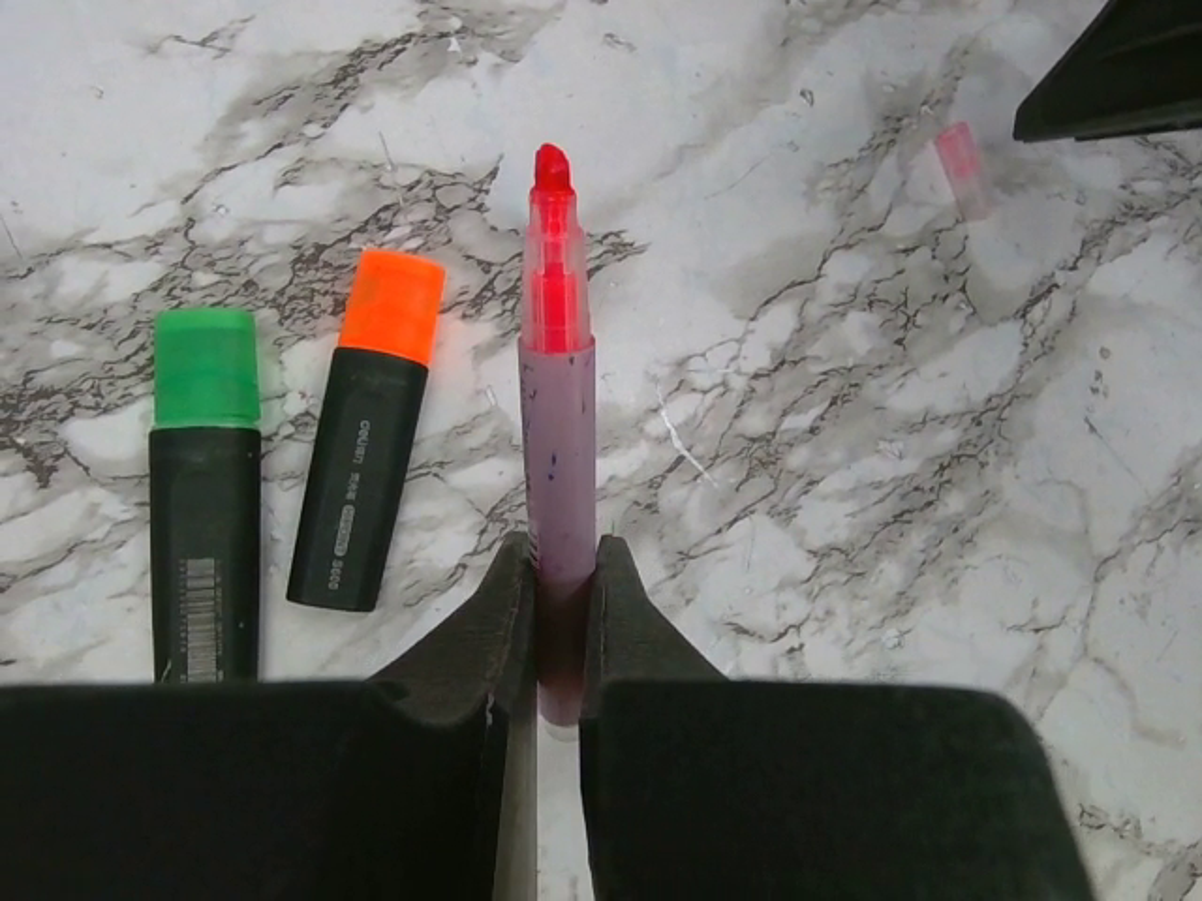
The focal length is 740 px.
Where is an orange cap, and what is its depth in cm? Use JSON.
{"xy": [395, 301], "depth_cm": 21.6}
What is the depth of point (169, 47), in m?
0.229
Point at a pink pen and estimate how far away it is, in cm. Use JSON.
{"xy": [556, 351], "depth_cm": 10.0}
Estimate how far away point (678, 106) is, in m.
0.277
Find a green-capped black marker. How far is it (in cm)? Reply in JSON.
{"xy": [207, 370], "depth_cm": 19.9}
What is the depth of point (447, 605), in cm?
22.0
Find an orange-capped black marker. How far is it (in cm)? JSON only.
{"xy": [385, 346], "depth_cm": 21.2}
